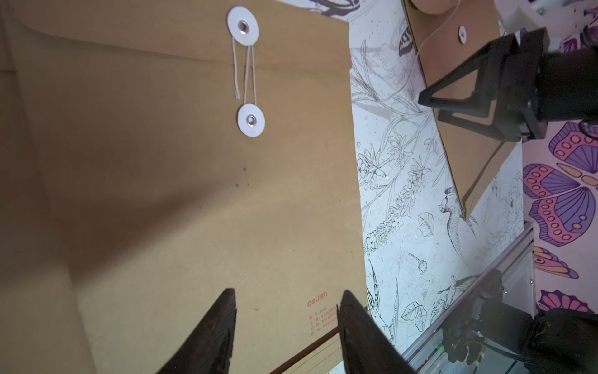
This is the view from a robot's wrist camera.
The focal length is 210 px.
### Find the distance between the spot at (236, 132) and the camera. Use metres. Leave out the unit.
0.169

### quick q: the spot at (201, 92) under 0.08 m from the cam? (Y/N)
N

